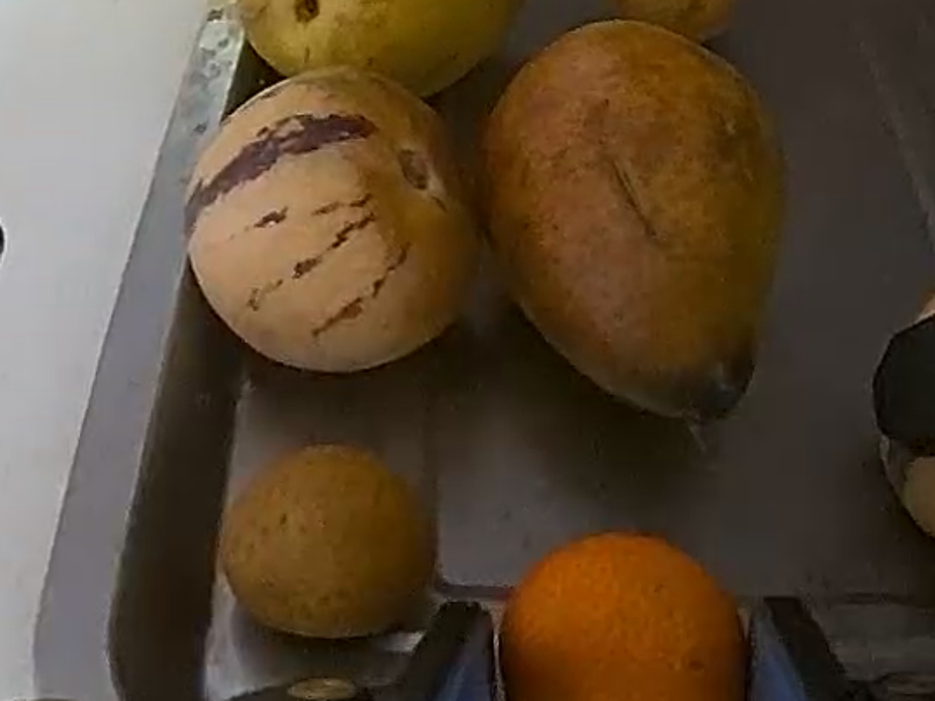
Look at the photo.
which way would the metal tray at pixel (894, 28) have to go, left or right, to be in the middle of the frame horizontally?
Left
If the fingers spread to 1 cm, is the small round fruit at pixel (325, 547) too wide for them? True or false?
True
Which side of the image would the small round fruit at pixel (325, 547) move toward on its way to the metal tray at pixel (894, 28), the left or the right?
Right
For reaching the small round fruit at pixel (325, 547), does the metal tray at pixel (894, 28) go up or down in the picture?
Down
